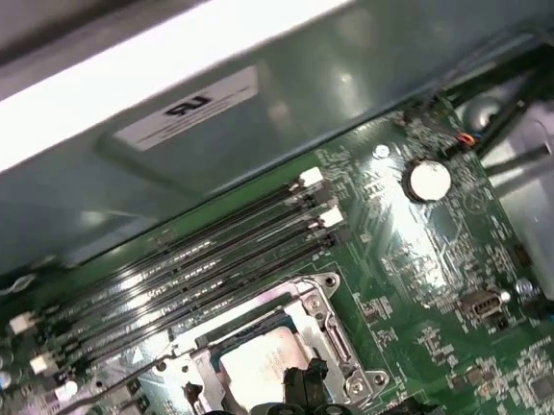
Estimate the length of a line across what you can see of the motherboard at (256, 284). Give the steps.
Physical size ~ 25.2 cm
Opposite edges: (43, 284), (539, 284)
Size in pixels = 539 - 43 = 496 px
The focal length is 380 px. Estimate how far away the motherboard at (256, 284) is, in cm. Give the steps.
Distance from the camera = focal length * physical size / size in pixels = 380 * 25.2 / 496 = 19.3 cm
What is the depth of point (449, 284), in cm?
19.5
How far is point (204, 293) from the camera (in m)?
0.190
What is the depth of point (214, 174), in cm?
15.1
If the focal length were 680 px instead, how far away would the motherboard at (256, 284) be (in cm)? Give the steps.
Distance from the camera = focal length * physical size / size in pixels = 680 * 25.2 / 496 = 34.5 cm
